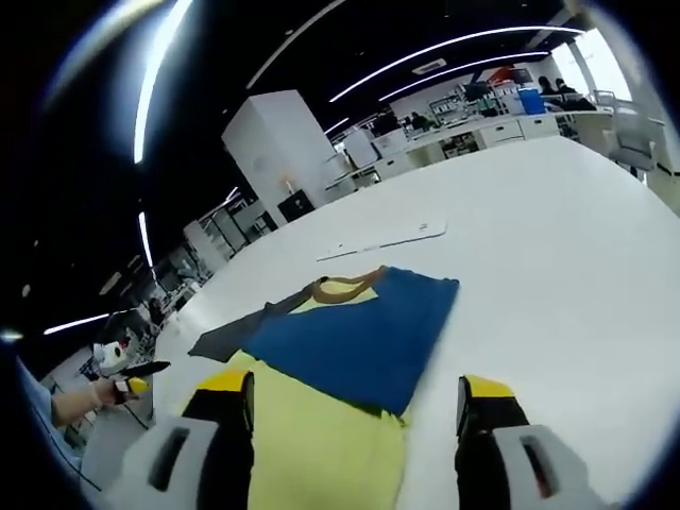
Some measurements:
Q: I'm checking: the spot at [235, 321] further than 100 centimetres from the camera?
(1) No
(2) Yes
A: 1
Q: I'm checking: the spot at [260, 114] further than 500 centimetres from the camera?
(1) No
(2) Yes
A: 1
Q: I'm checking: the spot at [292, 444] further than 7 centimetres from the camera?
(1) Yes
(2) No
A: 1
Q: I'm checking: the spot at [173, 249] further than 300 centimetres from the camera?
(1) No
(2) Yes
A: 2
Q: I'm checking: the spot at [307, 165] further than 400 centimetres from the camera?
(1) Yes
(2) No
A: 2
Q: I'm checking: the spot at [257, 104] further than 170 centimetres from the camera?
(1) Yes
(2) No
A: 1
